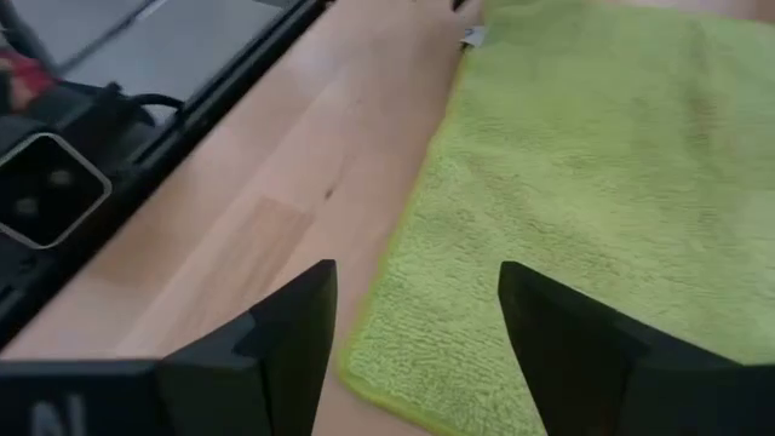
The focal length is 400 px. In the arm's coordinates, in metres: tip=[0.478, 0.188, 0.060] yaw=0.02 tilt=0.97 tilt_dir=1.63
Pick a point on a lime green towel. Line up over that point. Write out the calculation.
Lime green towel: at (598, 177)
Going straight down, the gripper lands at: (424, 351)
Offset right in the image ~ 0.093 m
Offset up in the image ~ 0.083 m
Image right, in the arm's axes = (cos(yaw), sin(yaw)) = (cos(0.02), sin(0.02)) = (1.000, 0.020)
Image up, in the arm's axes = (-sin(yaw), cos(yaw)) = (-0.020, 1.000)
Move = offset right * image right + offset up * image up = 0.093 * (1.000, 0.020) + 0.083 * (-0.020, 1.000) = (0.091, 0.085) m
New position = tip + move = (0.478, 0.188) + (0.091, 0.085) = (0.569, 0.273) m
Length of the move = sqrt(0.091**2 + 0.085**2) = 0.125 m
Lined up already (within 0.02 m)? 0.125 >= 0.02, so no
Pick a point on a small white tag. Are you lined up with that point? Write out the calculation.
Small white tag: at (475, 32)
Going straight down, the gripper lands at: (424, 351)
Offset right in the image ~ 0.045 m
Offset up in the image ~ 0.206 m
Image right, in the arm's axes = (cos(yaw), sin(yaw)) = (cos(0.02), sin(0.02)) = (1.000, 0.020)
Image up, in the arm's axes = (-sin(yaw), cos(yaw)) = (-0.020, 1.000)
Move = offset right * image right + offset up * image up = 0.045 * (1.000, 0.020) + 0.206 * (-0.020, 1.000) = (0.041, 0.207) m
New position = tip + move = (0.478, 0.188) + (0.041, 0.207) = (0.519, 0.395) m
Length of the move = sqrt(0.041**2 + 0.207**2) = 0.211 m
Lined up (within 0.02 m)? 0.211 >= 0.02, so no
